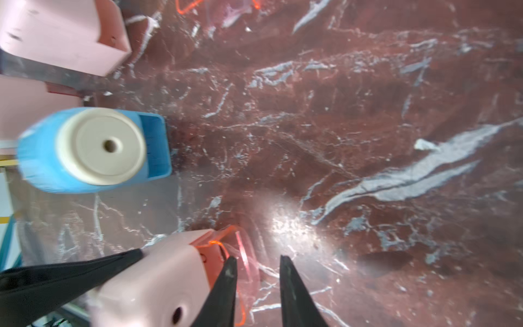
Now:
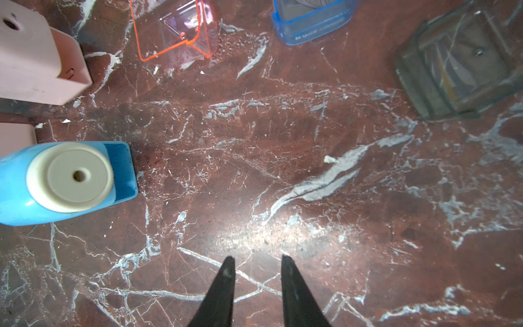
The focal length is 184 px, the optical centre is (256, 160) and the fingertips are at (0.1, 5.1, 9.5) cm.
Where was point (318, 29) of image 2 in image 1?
out of view
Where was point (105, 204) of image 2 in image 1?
[137, 180]
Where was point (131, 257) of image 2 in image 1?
[163, 237]
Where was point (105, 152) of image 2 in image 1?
[139, 123]
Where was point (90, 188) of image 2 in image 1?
[121, 161]
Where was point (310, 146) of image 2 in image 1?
[393, 124]
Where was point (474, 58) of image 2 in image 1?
out of view
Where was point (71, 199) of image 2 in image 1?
[100, 171]
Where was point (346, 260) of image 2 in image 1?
[435, 290]
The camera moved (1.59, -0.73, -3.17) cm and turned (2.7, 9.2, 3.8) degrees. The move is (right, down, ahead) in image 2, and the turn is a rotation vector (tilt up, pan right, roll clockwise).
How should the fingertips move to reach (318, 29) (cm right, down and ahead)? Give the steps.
Match in image 1: out of view, so can't triangulate
Depth ~ 13.5 cm
Right of the camera ~ 4.6 cm
Down from the camera ~ -9.0 cm
From the fingertips = (right, down, depth) - fingertips = (4.6, -9.0, 13.5) - (0.1, 5.1, 9.5) = (4.5, -14.1, 4.0) cm
Would the fingertips close on that exact spot? no
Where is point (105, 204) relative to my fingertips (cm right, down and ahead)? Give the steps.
Match in image 1: (137, 180)
Lens distortion: small
Corrected for the turn = (137, 180) rotated by (-2.7, -9.2, -3.8) degrees = (91, 202)
Parallax in x = 91 - 105 = -14 px
Pixels from centre = 91 - 256 = -165 px
Depth = (focal length * move right - pixels from centre * move ahead) / parallax = (184 * 1.59 - (-165) * (-3.17)) / (-14) = (292.56 - 523.05) / (-14) = -230.49 / (-14) = 16.5 cm
Right of the camera ~ -13.7 cm
Down from the camera ~ 3.7 cm
From the fingertips = (right, down, depth) - fingertips = (-13.7, 3.7, 16.5) - (0.1, 5.1, 9.5) = (-13.8, -1.4, 7.0) cm
Would the fingertips close on that exact spot? no
